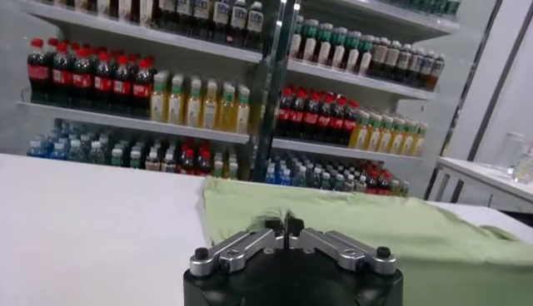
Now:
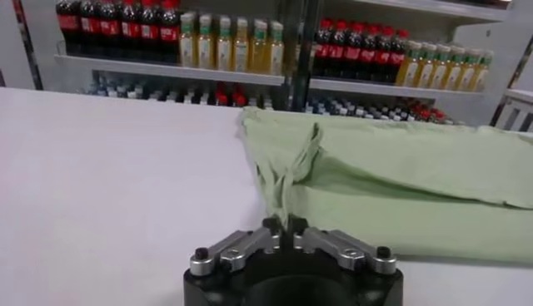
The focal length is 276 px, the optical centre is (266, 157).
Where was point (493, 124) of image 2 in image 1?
[430, 186]
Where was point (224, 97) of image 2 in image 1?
[190, 151]
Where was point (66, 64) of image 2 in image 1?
[28, 110]
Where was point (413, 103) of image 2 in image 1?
[365, 163]
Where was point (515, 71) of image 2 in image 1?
[444, 140]
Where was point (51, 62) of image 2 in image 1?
[11, 108]
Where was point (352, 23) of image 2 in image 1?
[311, 92]
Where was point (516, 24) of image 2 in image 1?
[441, 104]
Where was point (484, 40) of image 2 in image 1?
[419, 114]
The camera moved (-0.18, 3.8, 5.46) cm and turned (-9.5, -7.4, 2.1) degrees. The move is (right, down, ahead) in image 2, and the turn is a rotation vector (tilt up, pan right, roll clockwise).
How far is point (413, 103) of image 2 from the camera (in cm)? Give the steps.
Match in image 1: (365, 163)
Lens distortion: small
With the camera's turn undone = (365, 163) rotated by (9.5, 7.4, -2.1) degrees = (408, 111)
Disparity in y = 111 − 103 = 8 px, too small to triangulate
Depth ≈ 145.3 cm
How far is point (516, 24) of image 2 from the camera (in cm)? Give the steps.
Match in image 1: (441, 104)
Lens distortion: small
With the camera's turn undone = (441, 104) rotated by (9.5, 7.4, -2.1) degrees = (504, 38)
Disparity in y = 38 − 24 = 14 px
Pixels from centre = 38 − 157 = -119 px
Depth = (focal length × move down − pixels from centre × move ahead) ÷ disparity = (276 × 3.8 − (-119) × 5.46) ÷ 14 = (1048.8 − (-649.74)) ÷ 14 = 1698.54 ÷ 14 = 121.3 cm
